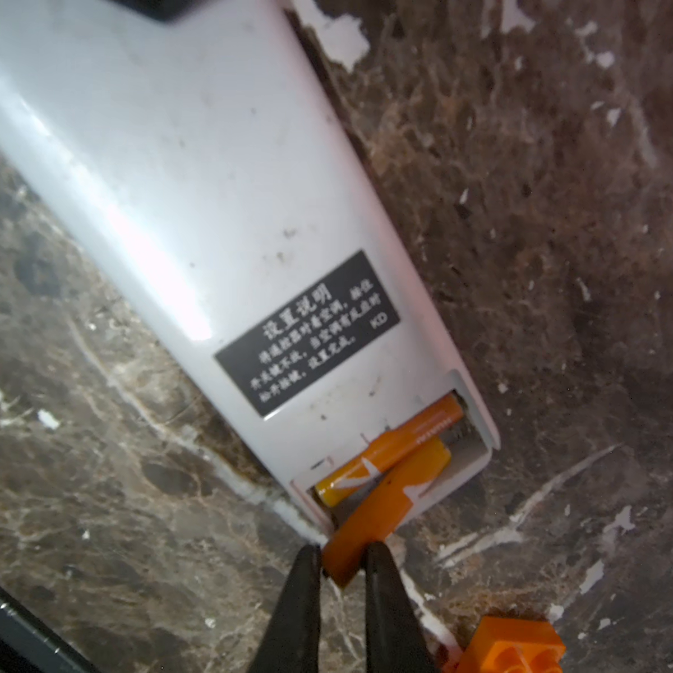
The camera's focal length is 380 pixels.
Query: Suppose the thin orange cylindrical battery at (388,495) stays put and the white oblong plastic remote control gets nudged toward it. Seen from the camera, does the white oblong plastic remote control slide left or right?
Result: right
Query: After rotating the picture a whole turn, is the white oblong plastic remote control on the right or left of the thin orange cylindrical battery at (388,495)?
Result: left
